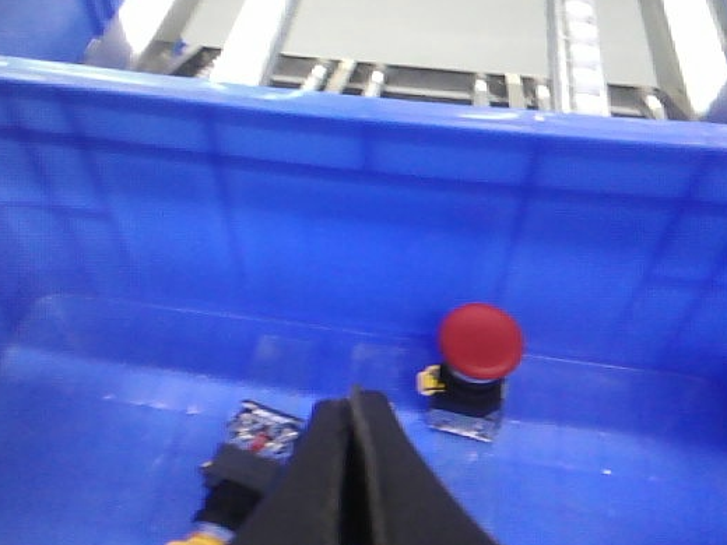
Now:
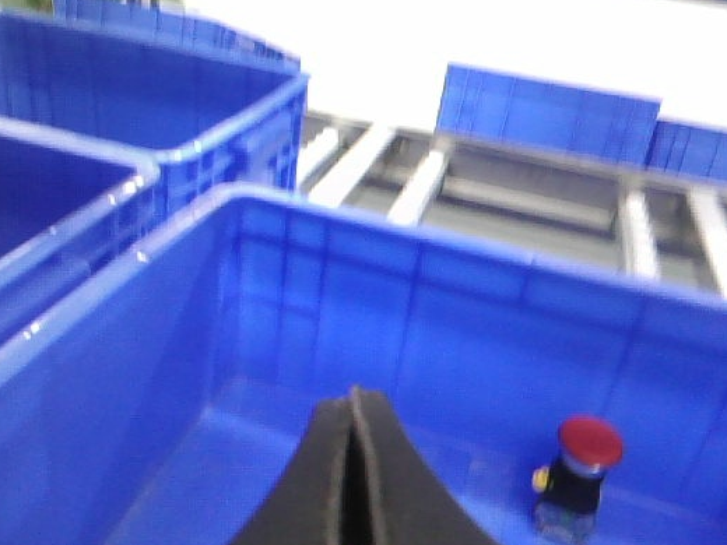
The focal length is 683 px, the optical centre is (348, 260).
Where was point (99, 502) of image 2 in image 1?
out of view
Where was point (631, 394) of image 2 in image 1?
[534, 258]
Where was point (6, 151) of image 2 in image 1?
out of view
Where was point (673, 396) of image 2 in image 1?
[588, 253]
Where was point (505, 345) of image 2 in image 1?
[362, 222]
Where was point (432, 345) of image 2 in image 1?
[269, 233]
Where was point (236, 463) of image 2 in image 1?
[51, 422]
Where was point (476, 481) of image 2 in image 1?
[359, 374]
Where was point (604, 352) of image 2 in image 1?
[492, 215]
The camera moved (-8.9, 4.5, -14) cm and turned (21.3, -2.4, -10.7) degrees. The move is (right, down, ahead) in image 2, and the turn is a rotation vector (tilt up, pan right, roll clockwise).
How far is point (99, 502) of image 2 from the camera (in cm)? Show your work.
Match in image 1: out of view, so can't triangulate
Depth ≈ 37.3 cm
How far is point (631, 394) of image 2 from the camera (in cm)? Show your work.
Match in image 1: (534, 258)
Lens distortion: small
Without the rotation = (534, 258) rotated by (-21.3, 2.4, 10.7) degrees = (554, 567)
Shift in y = 567 - 394 = 173 px
Pixels from centre = 567 - 260 = 307 px
Depth = (focal length · move down - pixels from centre · move ahead) / shift = (683 · 4.5 - 307 · (-14)) / 173 = (3073.5 - (-4298)) / 173 = 7371.5 / 173 = 42.6 cm
